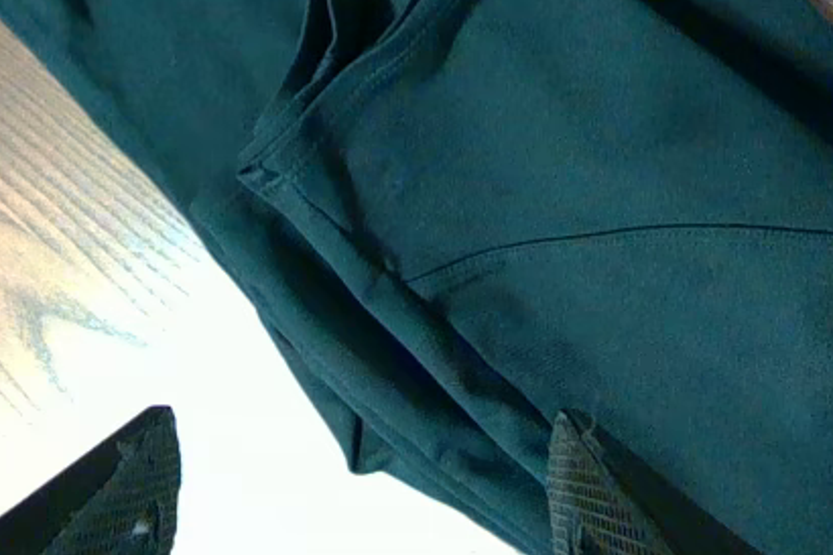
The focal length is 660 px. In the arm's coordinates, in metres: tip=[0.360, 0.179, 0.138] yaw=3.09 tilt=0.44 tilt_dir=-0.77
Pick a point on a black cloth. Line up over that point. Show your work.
Black cloth: pixel (549, 173)
Spot straight below the gripper: (502, 267)
Error right in the picture ≈ 0.014 m
Error up in the picture ≈ 0.033 m
Picture right, in the arm's axes = (cos(yaw), sin(yaw)) = (cos(3.09), sin(3.09)) = (-0.999, 0.052)
Picture up, in the arm's axes = (-sin(yaw), cos(yaw)) = (-0.052, -0.999)
Move = error right × picture right + error up × picture up = 0.014 × (-0.999, 0.052) + 0.033 × (-0.052, -0.999) = (-0.016, -0.032) m
Target = tip + move = (0.360, 0.179) + (-0.016, -0.032) = (0.344, 0.147) m
Length of the move = √((-0.016)² + (-0.032)²) = 0.036 m
Already lined up (within 0.02 m)? 0.036 ≥ 0.02, so no
